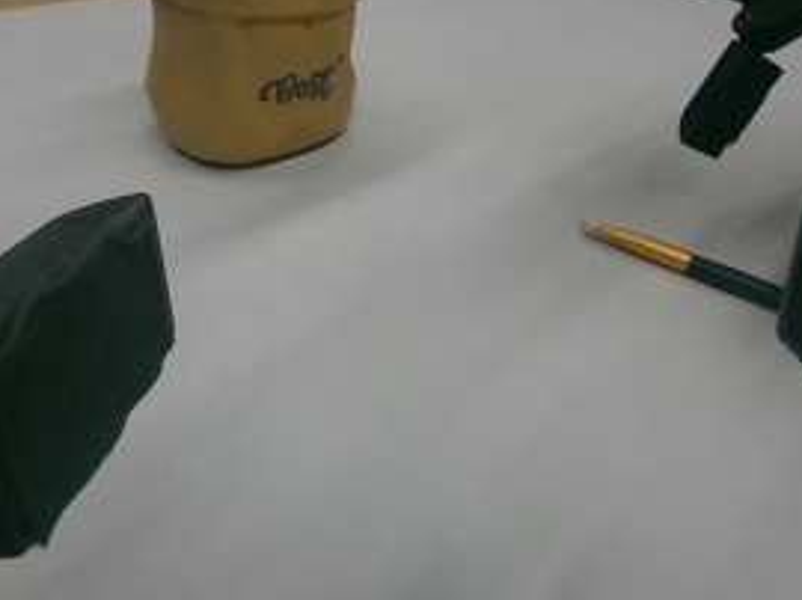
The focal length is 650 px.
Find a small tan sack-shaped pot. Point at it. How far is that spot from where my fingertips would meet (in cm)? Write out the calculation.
Where the fingertips would meet: at (459, 215), depth ≈ 10.8 cm
Small tan sack-shaped pot: at (248, 69), depth ≈ 23.1 cm
Ahead = object depth - fingertip depth = 23.1 - 10.8 = 12.3 cm
Right of the fingertips ≈ -7.0 cm
Down from the fingertips ≈ -5.8 cm
Distance = √(ahead² + right² + down²) = √(12.3² + (-7.0)² + (-5.8)²) = 15.3 cm
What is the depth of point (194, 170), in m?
0.253
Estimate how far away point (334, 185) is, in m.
0.256
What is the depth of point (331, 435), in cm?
16.5
